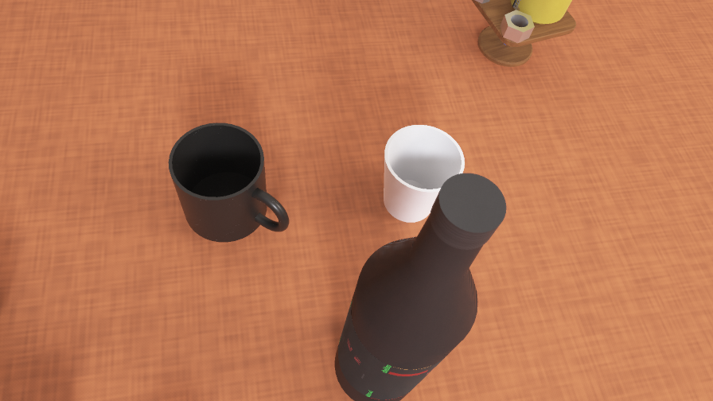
Q1. Camera distance of the nut at (516,26)?
A1. Depth: 61.6 cm.

Q2. What depth would a depth sensor at the camera report for the bottle at (418,294)?
A2. Its depth is about 28.6 cm.

Q3. Estimate the distance from the camera to the mug at (223,173).
A3. I'd say 57.1 cm.

Q4. dist the cup at (418,168) to the mug at (223,173)?
A4. 20.8 cm

Q5. Pixel (469,96) and the cup at (418,168): which of them is farther from the lens?
A5. It would be pixel (469,96).

Q6. depth of pixel (151,93)
A6. Close to 61.8 cm.

Q7. Which sits in front relative to the camera, pixel (160,333) or pixel (508,7)?
A7. The closer one is pixel (160,333).

Q8. Please determine how far apart pixel (231,142) and the nut at (516,26) are.
A8. It comes to 34.9 cm.

